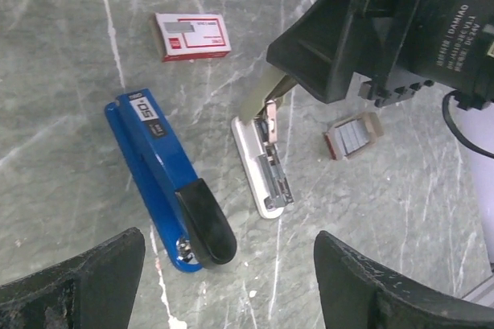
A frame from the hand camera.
Q1. Which side would I find the small white red-edged staple box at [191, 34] on relative to my fingers, left or right?
A1. left

Q2. How far is the blue stapler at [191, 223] from my fingertips?
A2. approx. 3.9 in

Q3. How far in front of the tool tip does the small white red-edged staple box sit along the tool axis, ignoring sideways offset?
A3. approx. 8.9 in

